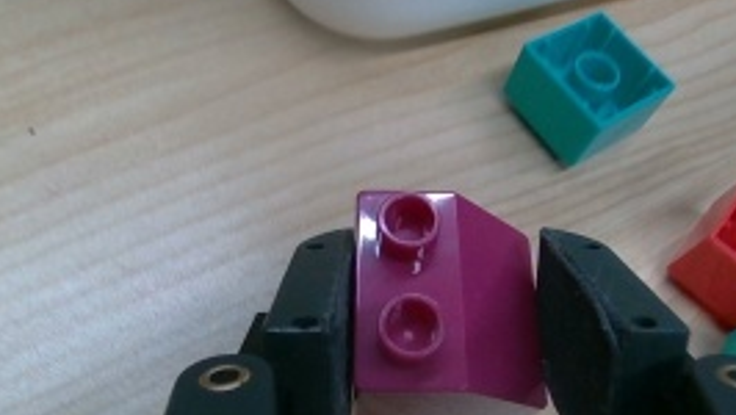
The depth at the magenta brick @ <441, 311> is 8.9 cm.
The range from the camera to point <430, 355> is 8.4 cm.
From where the picture was taken, point <302, 383> is about 7.3 cm away.
The distance from the camera to point <336, 192> comes out to 15.6 cm.
In the real scene, point <734, 385> and the magenta brick @ <441, 311> are separated by 3.9 cm, point to point.
Seen from the camera, point <51, 344> lies at a depth of 12.6 cm.
Measured point to point, point <244, 363> and point <51, 344> are 7.6 cm apart.
